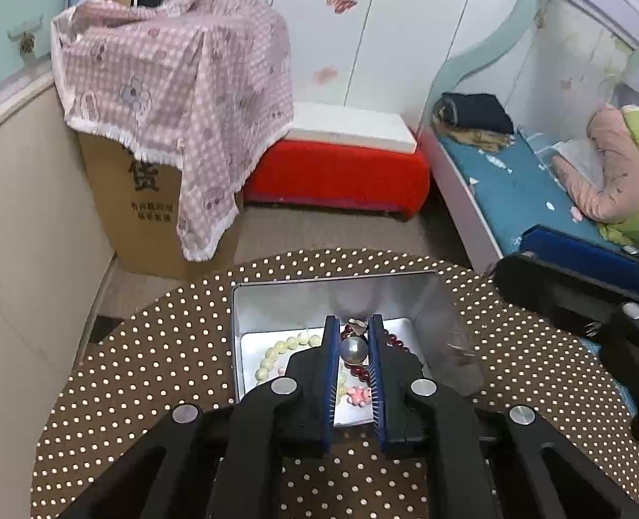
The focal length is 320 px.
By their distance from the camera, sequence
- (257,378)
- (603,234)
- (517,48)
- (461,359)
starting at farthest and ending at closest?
(517,48), (603,234), (257,378), (461,359)

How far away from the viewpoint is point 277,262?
299 mm

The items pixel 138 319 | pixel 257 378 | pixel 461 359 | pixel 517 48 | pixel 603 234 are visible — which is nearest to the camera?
pixel 461 359

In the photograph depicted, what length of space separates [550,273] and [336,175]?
122.5cm

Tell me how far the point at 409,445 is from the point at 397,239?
53.82 inches

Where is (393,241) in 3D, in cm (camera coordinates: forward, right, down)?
(137.9, 32.4, -7.9)

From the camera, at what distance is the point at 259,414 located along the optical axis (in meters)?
0.071

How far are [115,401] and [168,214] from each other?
0.804 meters

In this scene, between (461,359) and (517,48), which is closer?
(461,359)

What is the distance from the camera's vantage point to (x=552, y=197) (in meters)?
1.036

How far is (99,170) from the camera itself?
76.7 centimetres

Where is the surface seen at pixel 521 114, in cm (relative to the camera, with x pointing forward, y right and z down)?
(132.3, 104.8, -76.4)

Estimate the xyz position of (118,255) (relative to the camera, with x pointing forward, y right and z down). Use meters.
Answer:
(1.041, -0.760, -0.007)

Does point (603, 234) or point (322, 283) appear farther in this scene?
point (603, 234)

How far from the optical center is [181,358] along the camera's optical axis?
0.226 metres

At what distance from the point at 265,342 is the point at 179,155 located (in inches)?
22.56

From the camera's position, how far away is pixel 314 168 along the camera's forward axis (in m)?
1.228

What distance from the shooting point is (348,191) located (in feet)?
4.326

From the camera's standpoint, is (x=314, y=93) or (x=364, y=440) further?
(x=314, y=93)

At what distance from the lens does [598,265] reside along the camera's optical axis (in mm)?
88

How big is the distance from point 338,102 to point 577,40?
1.324 meters

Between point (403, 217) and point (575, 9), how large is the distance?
146.9 cm

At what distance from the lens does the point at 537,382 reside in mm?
233
